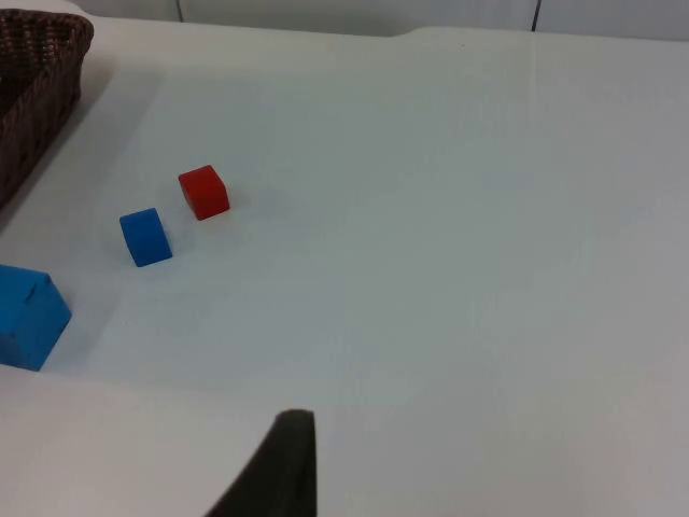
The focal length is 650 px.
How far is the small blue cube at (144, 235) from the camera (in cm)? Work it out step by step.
True size ~ 4.0 cm
Endpoints: (137, 213), (154, 263)
Apparent size = sqrt((154 - 137)**2 + (263 - 213)**2) = 53 px
Distance = focal length * true size / apparent size = 650 * 4.0 / 53 = 49.1 cm
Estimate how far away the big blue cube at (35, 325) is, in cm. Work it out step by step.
True size ~ 6.8 cm
Endpoints: (35, 270), (35, 371)
Apparent size = 371 - 270 = 101 px
Distance = focal length * true size / apparent size = 650 * 6.8 / 101 = 43.8 cm
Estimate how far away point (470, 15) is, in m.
0.72
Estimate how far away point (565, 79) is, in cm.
66.0
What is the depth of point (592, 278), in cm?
49.5
